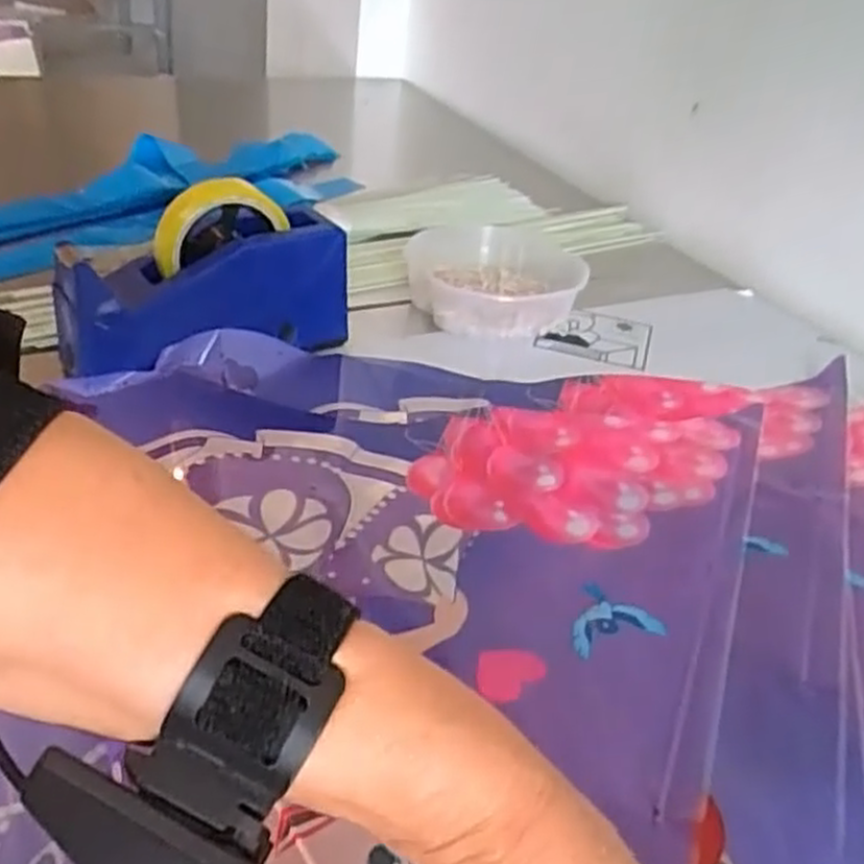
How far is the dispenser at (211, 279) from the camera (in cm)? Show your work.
Edge pixels: (53, 301), (347, 266)
True span ≈ 20.8 cm
Apparent span = √((347 - 53)² + (301 - 266)²) = 296 px
Focal length ≈ 830 px
Depth = focal length · true span / apparent span = 830 · 20.8 / 296 = 58.3 cm
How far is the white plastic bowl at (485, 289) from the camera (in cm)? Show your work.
Edge pixels: (407, 275), (588, 281)
True span ≈ 16.4 cm
Apparent span = √((588 - 407)² + (281 - 275)²) = 181 px
Depth = focal length · true span / apparent span = 830 · 16.4 / 181 = 75.2 cm
